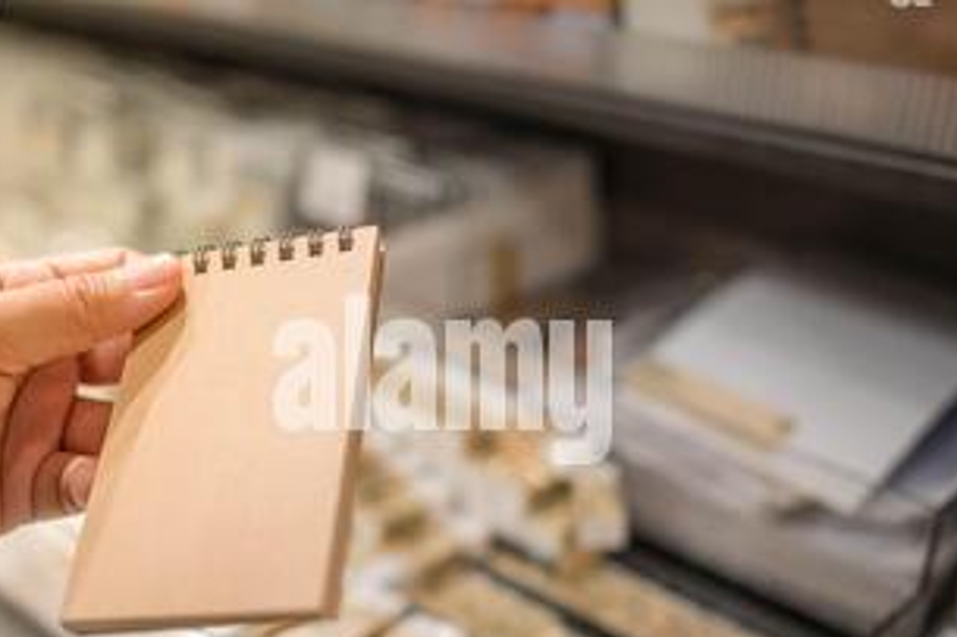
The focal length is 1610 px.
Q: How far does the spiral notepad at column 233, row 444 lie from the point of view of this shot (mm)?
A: The depth of the spiral notepad at column 233, row 444 is 515 mm.
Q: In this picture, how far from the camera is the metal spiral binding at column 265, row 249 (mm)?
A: The metal spiral binding at column 265, row 249 lies at roughly 552 mm from the camera.
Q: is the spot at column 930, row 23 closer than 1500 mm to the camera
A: yes
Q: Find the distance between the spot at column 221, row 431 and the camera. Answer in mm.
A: Looking through the camera, the spot at column 221, row 431 is about 520 mm away.
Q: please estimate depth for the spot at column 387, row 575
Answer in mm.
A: Looking through the camera, the spot at column 387, row 575 is about 739 mm away.
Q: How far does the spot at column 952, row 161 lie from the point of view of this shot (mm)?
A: In this image, the depth of the spot at column 952, row 161 is roughly 639 mm.
